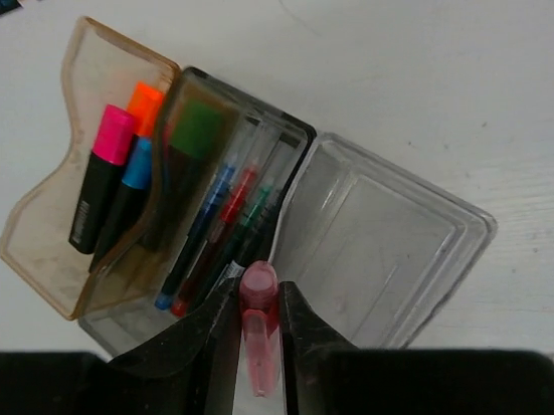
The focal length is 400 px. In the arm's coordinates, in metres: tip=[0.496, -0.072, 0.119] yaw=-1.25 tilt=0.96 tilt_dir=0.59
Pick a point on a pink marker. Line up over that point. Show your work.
Pink marker: at (258, 285)
Spot straight below the gripper: (324, 276)
Error right in the picture: about 0.009 m, after correcting for the viewing angle (in raw pixels, the point is left of the landing spot)
Error up in the picture: about 0.003 m
Picture right, in the arm's axes = (cos(yaw), sin(yaw)) = (cos(-1.25), sin(-1.25)) = (0.315, -0.949)
Picture up, in the arm's axes = (-sin(yaw), cos(yaw)) = (0.949, 0.315)
Move = error right * picture right + error up * picture up = 0.009 * (0.315, -0.949) + 0.003 * (0.949, 0.315) = (0.006, -0.008) m
New position = tip + move = (0.496, -0.072) + (0.006, -0.008) = (0.502, -0.080) m
Length of the move = sqrt(0.006^2 + (-0.008)^2) = 0.010 m
Lined up before moving (within 0.02 m)? 0.010 < 0.02, so yes
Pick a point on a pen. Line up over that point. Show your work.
Pen: at (243, 138)
Spot straight below the gripper: (324, 276)
Error right in the picture: about -0.047 m
Error up in the picture: about 0.086 m
Picture right, in the arm's axes = (cos(yaw), sin(yaw)) = (cos(-1.25), sin(-1.25)) = (0.315, -0.949)
Picture up, in the arm's axes = (-sin(yaw), cos(yaw)) = (0.949, 0.315)
Move = error right * picture right + error up * picture up = -0.047 * (0.315, -0.949) + 0.086 * (0.949, 0.315) = (0.067, 0.072) m
New position = tip + move = (0.496, -0.072) + (0.067, 0.072) = (0.563, 0.000) m
Length of the move = sqrt(0.067^2 + 0.072^2) = 0.098 m
Lined up before moving (within 0.02 m)? 0.098 >= 0.02, so no
